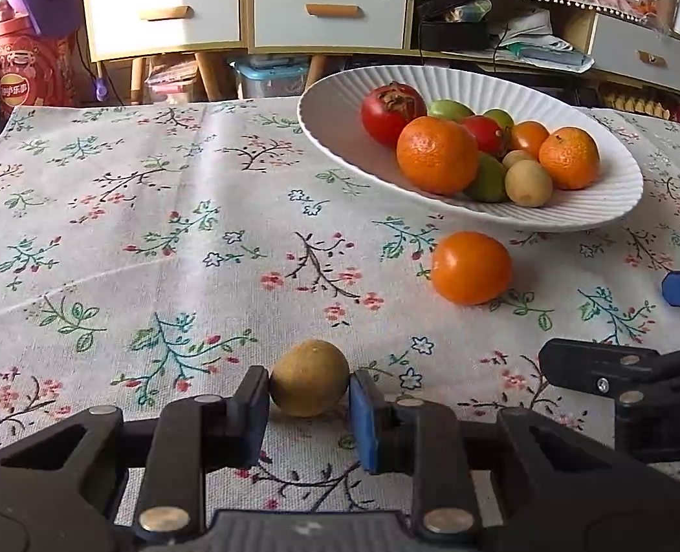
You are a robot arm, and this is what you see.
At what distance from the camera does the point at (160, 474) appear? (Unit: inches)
About 2.8 in

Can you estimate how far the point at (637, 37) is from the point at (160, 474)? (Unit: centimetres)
About 151.3 cm

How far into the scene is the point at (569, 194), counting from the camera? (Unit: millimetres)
About 251 mm

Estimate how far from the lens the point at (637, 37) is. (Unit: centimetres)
About 106.4 cm

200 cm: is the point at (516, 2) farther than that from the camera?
No

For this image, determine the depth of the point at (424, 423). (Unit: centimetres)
About 9.4 cm

